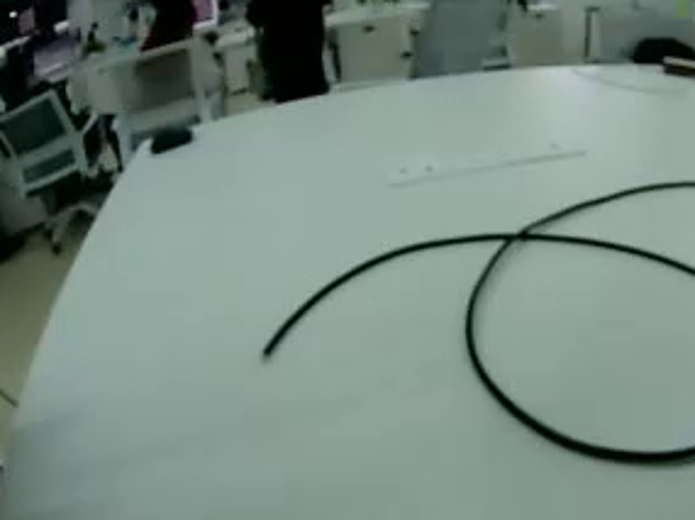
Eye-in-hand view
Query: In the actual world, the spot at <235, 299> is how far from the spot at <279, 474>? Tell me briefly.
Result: Around 0.180 m, point to point.
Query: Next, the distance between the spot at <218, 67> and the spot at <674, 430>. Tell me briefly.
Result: 2.567 m
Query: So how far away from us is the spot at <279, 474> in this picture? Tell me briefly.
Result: The spot at <279, 474> sits about 0.278 m away.
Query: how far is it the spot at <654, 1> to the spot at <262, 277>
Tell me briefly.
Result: It comes to 3.703 m.
